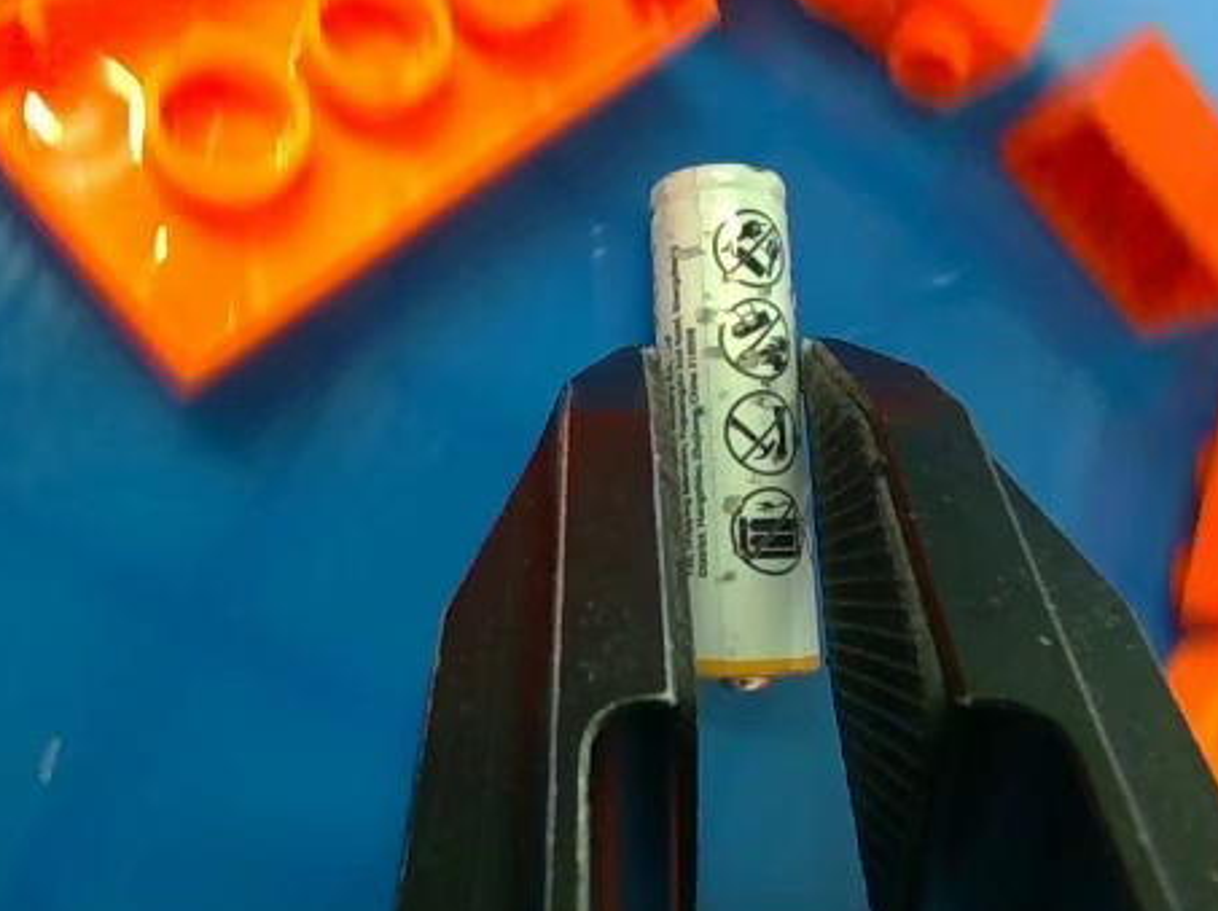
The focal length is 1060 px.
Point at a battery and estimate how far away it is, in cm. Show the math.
Position in the image: (716, 216)
Edge pixels: (713, 165), (754, 679)
Size in pixels = sqrt((754 - 713)**2 + (679 - 165)**2) = 516 px
Actual size ~ 5.0 cm
Depth = focal length * actual size / size in pixels = 1060 * 5.0 / 516 = 10.3 cm
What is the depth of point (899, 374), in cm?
9.1
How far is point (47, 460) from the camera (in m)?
0.091
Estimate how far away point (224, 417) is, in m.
0.097
